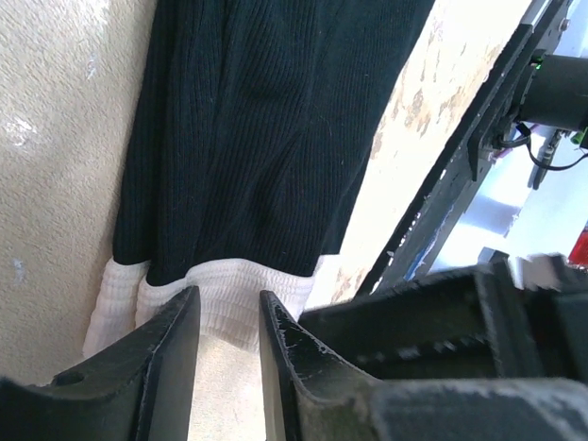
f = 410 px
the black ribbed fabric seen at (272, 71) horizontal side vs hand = right
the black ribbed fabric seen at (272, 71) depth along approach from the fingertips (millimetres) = 43
